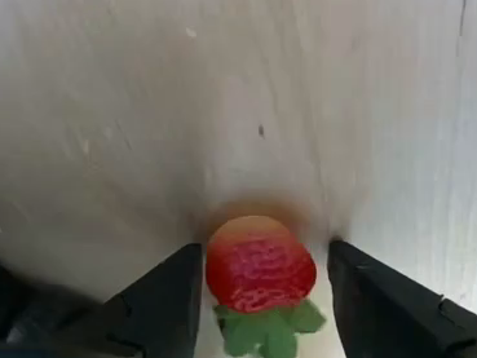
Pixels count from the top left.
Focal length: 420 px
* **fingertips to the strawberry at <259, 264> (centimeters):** 1.7
